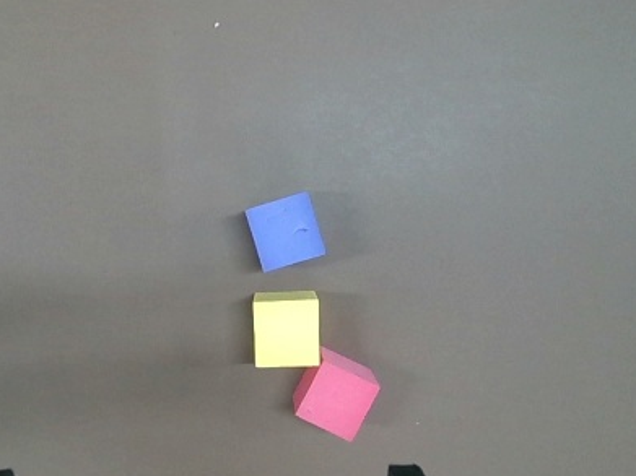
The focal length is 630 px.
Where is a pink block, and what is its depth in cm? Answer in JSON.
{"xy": [335, 392], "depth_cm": 58.6}
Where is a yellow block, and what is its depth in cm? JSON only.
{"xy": [285, 315], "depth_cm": 57.7}
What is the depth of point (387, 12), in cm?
60.3
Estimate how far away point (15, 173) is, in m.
0.637
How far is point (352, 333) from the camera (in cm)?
63.2
